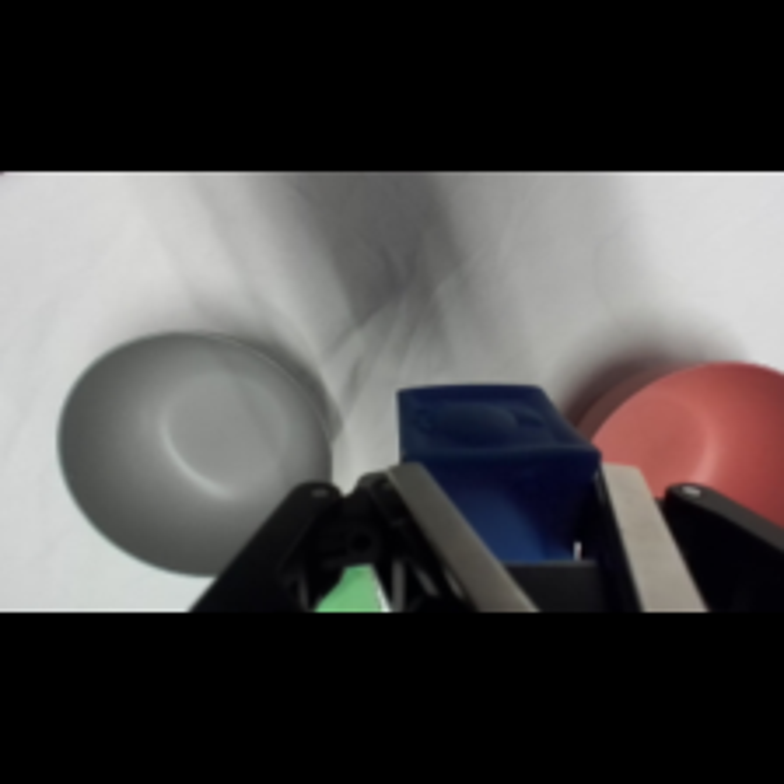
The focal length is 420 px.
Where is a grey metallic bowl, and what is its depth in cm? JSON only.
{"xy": [176, 449], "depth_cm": 33.6}
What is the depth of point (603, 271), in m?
0.307
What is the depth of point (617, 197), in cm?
29.3
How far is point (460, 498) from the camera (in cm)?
11.8
